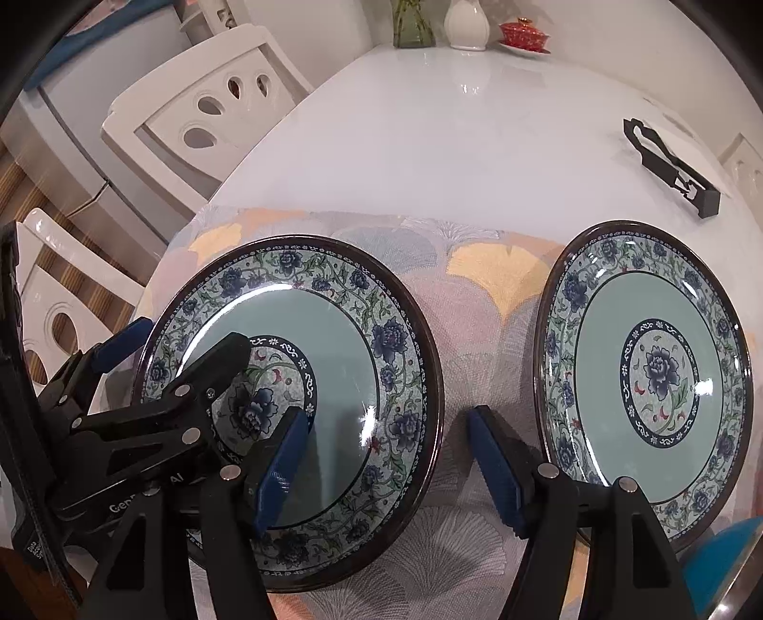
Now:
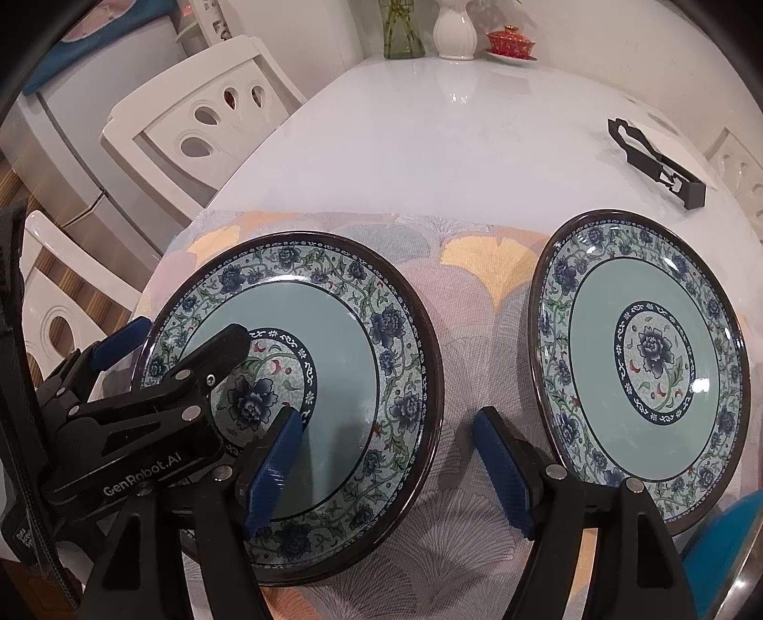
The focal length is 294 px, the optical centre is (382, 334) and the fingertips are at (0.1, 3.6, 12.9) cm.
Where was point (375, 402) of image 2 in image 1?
[375, 418]
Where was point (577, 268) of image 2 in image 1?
[588, 283]
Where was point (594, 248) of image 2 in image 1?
[606, 261]
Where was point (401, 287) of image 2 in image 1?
[404, 300]
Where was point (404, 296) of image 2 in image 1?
[407, 310]
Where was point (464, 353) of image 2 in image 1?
[468, 371]
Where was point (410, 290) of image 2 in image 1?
[412, 304]
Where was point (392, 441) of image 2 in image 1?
[390, 459]
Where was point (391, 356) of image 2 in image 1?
[392, 371]
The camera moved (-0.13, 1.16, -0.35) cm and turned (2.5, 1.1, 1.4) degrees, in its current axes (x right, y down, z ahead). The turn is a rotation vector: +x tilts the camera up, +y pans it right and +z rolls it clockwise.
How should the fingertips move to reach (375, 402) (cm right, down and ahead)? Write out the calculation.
Same point in image 1: (375, 418)
Lens distortion: small
Without the rotation = (375, 418) rotated by (-2.5, -1.1, -1.4) degrees = (371, 432)
Shift in y = 432 − 402 = 30 px
Pixels from centre = 432 − 334 = 98 px
Depth = (focal length × move down − pixels from centre × move ahead) / shift = (294 × 1.16 − 98 × (-0.35)) / 30 = (341.04 − (-34.3)) / 30 = 375.34 / 30 = 12.5 cm
Right of the camera = (x − centre x) × depth / focal length = (375 − 382) × 12.5 / 294 = -0.3 cm
Down from the camera = (y − centre y) × depth / focal length = (402 − 334) × 12.5 / 294 = 2.9 cm
Offset = (right, down, depth) − fingertips = (-0.3, 2.9, 12.5) − (0.1, 3.6, 12.9) = (-0.4, -0.7, -0.4) cm
Would closing now pinch that exact spot? yes
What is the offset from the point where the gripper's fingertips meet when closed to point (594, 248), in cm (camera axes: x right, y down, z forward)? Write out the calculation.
Same point in image 1: (606, 261)
Lens distortion: too large to triangulate
Depth ≈ 12.7 cm
Right of the camera ≈ 11.8 cm
Down from the camera ≈ -4.8 cm
Offset = (right, down, depth) − fingertips = (11.8, -4.8, 12.7) − (0.1, 3.6, 12.9) = (11.7, -8.4, -0.2) cm
Would closing now pinch that exact spot? no
